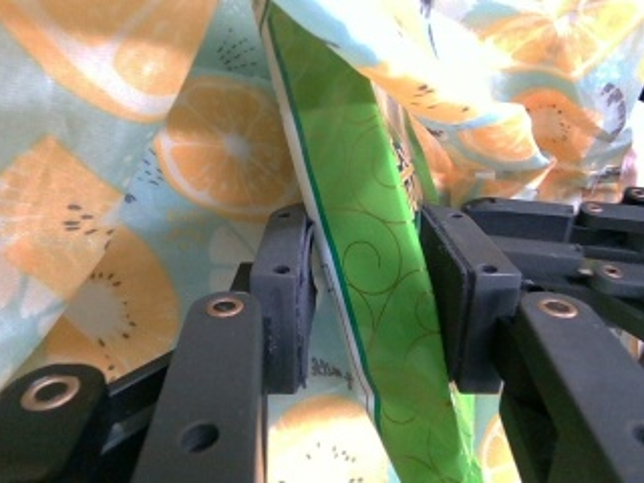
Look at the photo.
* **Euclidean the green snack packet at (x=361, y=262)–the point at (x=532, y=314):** 0.036 metres.
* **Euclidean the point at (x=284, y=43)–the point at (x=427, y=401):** 0.083 metres.
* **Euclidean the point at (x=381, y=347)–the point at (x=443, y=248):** 0.025 metres.
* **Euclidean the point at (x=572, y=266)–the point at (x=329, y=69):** 0.087 metres.
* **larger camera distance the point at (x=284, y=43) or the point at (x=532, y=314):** The point at (x=284, y=43).
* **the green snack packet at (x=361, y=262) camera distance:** 0.094 metres.
